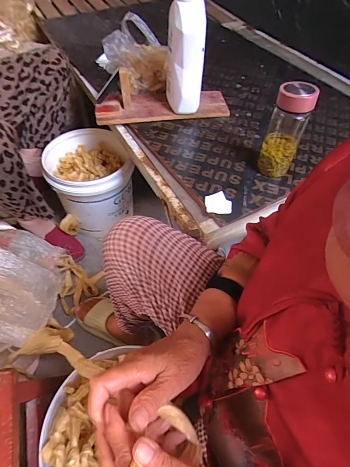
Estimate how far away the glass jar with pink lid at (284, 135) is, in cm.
62.9
